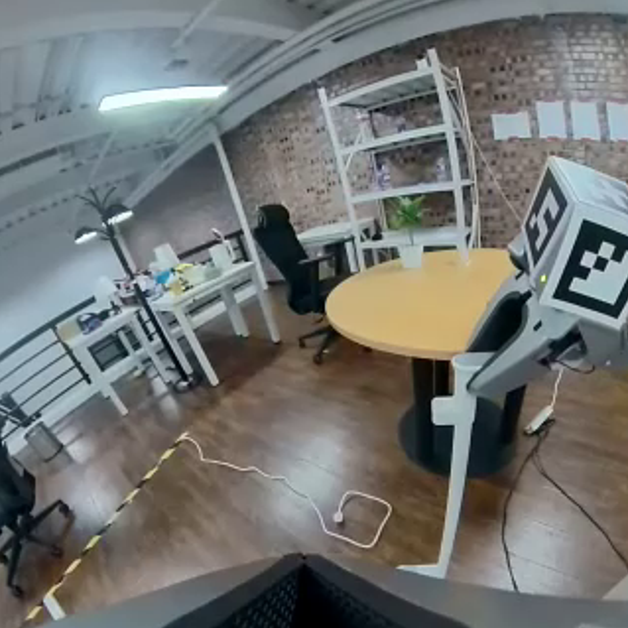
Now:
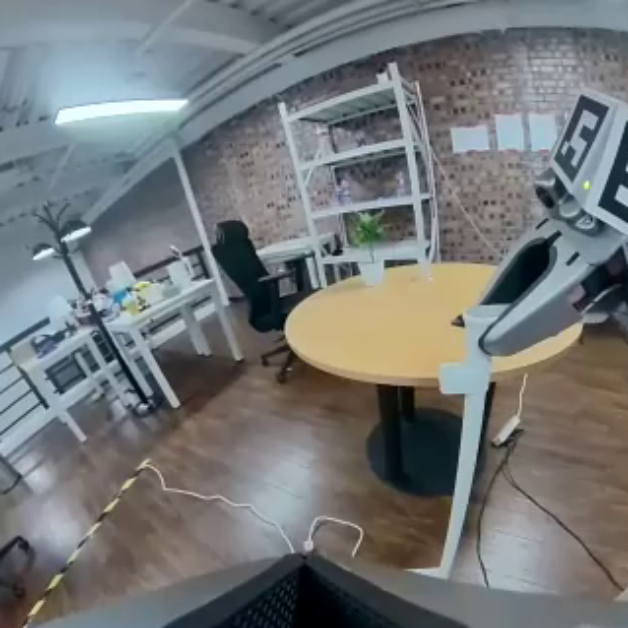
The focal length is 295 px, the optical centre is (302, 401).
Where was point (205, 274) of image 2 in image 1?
[245, 257]
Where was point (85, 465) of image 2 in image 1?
[126, 436]
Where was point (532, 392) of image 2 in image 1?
[567, 384]
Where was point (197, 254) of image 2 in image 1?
[237, 238]
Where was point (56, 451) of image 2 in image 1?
[97, 423]
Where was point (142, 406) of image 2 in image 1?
[182, 383]
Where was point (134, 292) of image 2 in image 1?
[177, 273]
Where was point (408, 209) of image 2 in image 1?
[449, 195]
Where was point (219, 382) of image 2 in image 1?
[257, 362]
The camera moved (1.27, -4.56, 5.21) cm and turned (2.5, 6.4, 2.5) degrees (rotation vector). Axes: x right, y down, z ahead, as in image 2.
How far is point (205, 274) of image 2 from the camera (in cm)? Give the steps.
Match in image 1: (245, 257)
Lens distortion: too large to triangulate
Estimated depth ≈ 424.6 cm
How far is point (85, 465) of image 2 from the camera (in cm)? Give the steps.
Match in image 1: (126, 436)
Lens distortion: too large to triangulate
Estimated depth ≈ 186.9 cm
